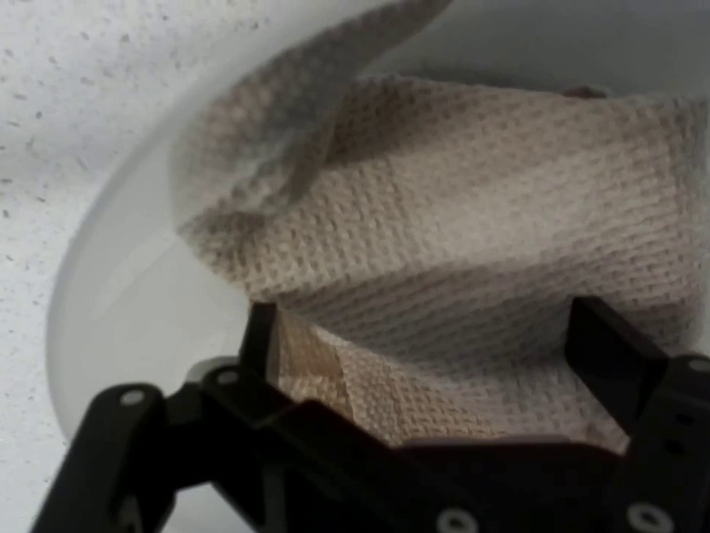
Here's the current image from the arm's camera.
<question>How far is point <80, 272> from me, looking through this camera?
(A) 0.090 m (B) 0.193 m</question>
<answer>(B)</answer>
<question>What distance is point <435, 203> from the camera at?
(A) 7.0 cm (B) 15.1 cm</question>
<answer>(B)</answer>
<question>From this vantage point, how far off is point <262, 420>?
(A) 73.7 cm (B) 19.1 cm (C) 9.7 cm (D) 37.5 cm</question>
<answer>(C)</answer>
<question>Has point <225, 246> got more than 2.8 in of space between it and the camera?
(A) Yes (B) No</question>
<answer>(A)</answer>
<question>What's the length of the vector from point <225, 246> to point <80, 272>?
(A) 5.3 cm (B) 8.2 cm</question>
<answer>(B)</answer>
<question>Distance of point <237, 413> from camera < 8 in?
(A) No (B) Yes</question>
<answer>(B)</answer>
